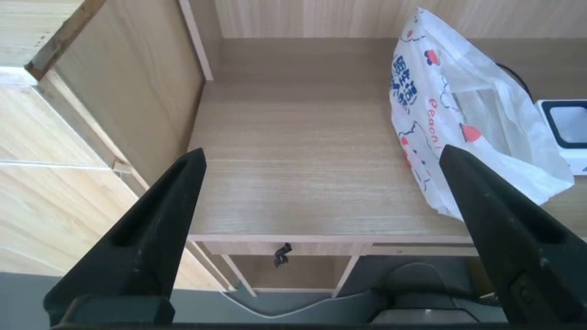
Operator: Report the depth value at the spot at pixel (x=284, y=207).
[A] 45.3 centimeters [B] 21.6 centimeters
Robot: A
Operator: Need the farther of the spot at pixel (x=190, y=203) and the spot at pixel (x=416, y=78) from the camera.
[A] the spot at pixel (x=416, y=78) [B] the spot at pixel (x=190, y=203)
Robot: A
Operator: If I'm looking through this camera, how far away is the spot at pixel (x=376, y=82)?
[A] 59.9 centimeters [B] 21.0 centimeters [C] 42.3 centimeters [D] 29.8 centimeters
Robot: A
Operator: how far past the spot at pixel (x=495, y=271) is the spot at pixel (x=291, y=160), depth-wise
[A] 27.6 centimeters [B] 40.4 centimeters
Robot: B
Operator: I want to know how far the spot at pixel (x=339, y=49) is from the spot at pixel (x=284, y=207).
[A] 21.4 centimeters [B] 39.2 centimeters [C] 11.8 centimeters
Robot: B
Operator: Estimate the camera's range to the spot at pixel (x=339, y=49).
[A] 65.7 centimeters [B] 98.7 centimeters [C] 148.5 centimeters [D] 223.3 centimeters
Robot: A
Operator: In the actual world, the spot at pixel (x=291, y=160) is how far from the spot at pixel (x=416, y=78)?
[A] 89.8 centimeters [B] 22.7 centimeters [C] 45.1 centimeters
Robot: B
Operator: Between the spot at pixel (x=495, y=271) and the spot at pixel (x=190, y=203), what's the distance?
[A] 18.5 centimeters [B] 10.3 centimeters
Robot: B
